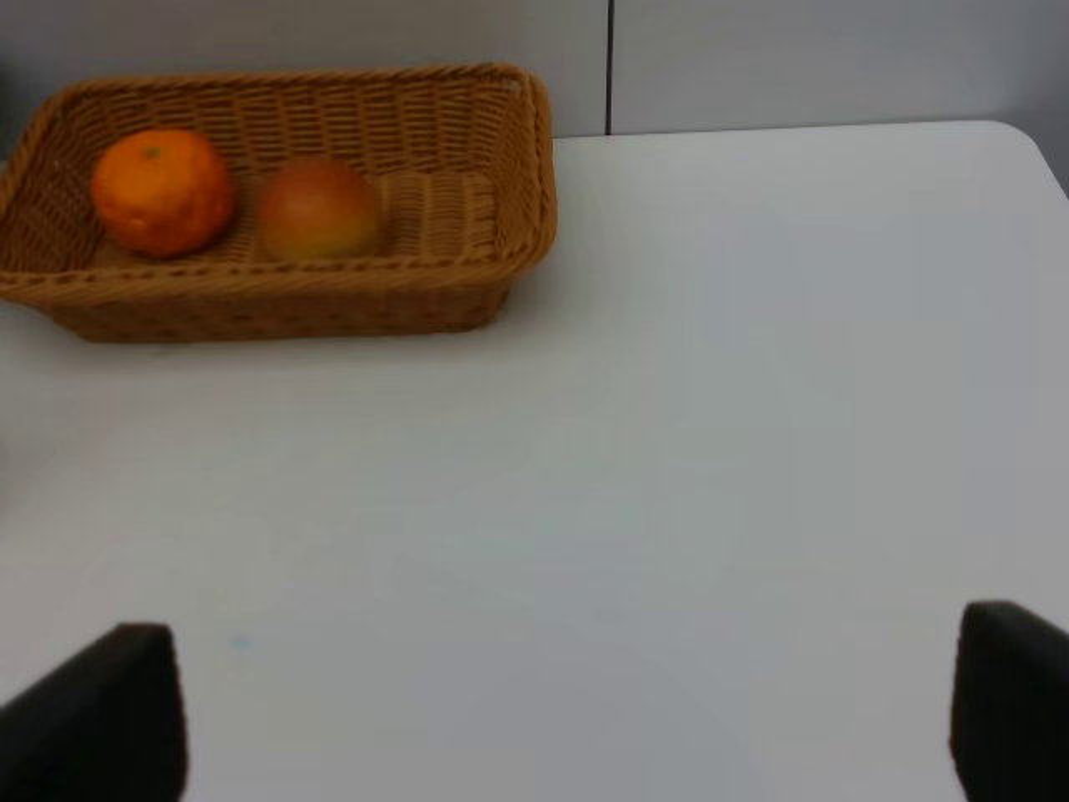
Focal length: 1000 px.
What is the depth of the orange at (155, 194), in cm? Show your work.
True size ≈ 7.1 cm
Edges: (97, 214), (228, 170)
Size in the image = sqrt((228 - 97)^2 + (214 - 170)^2) = 138 px
Distance = focal length * true size / size in the image = 1000 * 7.1 / 138 = 51.4 cm
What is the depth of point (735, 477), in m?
0.454
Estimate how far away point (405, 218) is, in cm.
57.7
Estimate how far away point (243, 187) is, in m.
0.592
